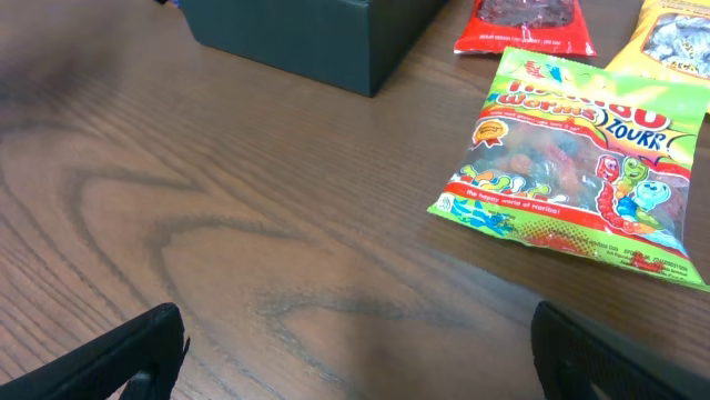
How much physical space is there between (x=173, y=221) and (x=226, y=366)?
10.6 cm

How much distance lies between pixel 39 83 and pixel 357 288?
0.370m

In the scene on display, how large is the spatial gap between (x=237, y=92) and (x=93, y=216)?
0.488 ft

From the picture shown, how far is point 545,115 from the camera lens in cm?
25.3

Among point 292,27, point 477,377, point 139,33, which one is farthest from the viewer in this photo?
point 139,33

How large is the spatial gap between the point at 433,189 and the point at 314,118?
0.114 metres

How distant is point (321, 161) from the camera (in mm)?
266

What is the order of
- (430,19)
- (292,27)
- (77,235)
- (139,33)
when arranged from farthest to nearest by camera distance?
(139,33) > (430,19) > (292,27) > (77,235)

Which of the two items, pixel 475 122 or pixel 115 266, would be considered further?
pixel 475 122

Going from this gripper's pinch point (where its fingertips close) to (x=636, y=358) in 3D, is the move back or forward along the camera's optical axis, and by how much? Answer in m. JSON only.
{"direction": "back", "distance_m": 0.029}

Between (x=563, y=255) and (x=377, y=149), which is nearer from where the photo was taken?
(x=563, y=255)

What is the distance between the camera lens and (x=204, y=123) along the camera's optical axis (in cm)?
29.7

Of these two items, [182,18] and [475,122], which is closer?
[475,122]

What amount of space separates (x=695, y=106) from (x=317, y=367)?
1.010ft

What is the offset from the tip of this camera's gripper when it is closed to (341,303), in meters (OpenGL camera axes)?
(-0.006, -0.025, -0.110)

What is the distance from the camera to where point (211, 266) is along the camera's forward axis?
223 mm

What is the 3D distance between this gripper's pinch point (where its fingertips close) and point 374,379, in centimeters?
10.4

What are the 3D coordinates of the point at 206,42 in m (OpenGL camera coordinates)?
(-0.145, 0.156, -0.359)

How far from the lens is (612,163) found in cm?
22.6

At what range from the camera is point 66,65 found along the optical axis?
35.9 centimetres

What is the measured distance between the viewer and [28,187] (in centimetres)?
27.0

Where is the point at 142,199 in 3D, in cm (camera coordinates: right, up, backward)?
(-15.0, -0.1, -25.7)

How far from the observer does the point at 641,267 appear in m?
0.189

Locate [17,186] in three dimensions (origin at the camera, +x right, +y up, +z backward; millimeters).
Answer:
(-254, 9, -271)

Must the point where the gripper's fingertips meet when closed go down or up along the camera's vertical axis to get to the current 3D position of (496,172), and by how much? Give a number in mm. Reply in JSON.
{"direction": "up", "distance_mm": 51}

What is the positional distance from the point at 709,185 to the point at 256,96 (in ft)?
1.102

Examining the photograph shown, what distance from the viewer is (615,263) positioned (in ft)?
0.634
